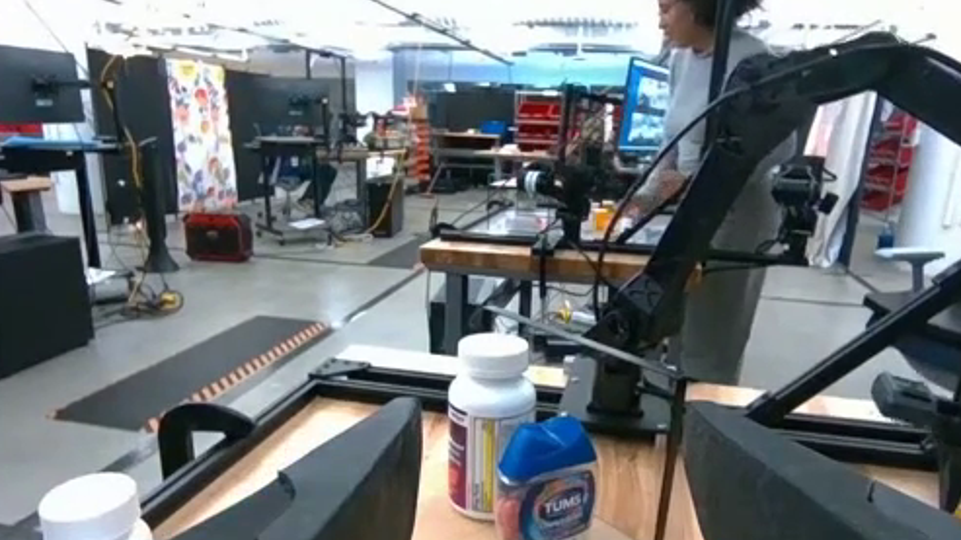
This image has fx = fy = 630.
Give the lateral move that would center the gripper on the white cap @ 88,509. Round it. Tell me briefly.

22 centimeters to the left to line up with the white cap @ 88,509.

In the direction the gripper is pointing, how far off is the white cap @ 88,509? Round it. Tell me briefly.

17 centimeters along the approach axis.

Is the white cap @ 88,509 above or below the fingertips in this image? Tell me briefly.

The white cap @ 88,509 appears below the fingertips in the image.

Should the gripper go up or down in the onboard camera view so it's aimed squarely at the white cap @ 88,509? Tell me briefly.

It's down.

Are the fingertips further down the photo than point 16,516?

No.

